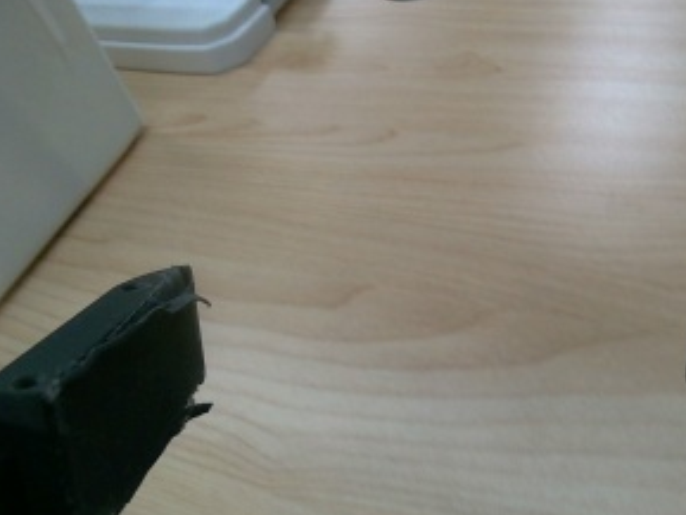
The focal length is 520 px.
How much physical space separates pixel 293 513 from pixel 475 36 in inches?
10.93

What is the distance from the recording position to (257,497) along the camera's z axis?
0.172 metres

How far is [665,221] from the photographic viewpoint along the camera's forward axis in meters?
0.199

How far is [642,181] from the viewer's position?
0.704 ft

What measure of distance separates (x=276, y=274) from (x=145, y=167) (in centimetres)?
11.8

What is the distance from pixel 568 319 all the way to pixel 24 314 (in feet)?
0.764

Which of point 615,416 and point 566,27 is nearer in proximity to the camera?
point 615,416

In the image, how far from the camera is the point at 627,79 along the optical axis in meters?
0.257

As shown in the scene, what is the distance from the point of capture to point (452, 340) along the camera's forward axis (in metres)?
0.190

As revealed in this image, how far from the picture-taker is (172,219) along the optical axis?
264 mm

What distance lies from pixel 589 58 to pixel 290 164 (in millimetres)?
176

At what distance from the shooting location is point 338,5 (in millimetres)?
365

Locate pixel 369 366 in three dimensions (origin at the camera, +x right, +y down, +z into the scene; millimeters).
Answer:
(10, 40, 191)

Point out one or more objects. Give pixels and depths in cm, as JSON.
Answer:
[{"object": "lid", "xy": [174, 17], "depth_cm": 33.9}]

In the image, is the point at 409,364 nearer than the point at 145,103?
Yes

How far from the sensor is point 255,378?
0.199 metres

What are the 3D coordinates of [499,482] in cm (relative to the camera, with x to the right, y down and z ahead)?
(4.9, 7.0, 15.6)

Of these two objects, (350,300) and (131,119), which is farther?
(131,119)
